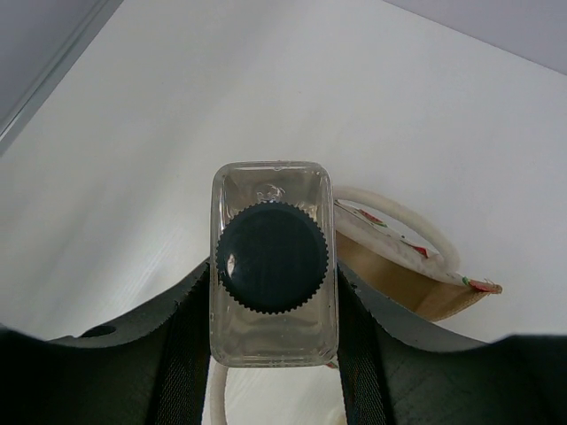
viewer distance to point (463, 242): 44.4cm
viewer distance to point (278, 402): 42.1cm
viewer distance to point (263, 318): 11.6cm
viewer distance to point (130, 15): 57.8cm
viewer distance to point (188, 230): 48.0cm
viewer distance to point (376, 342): 7.4cm
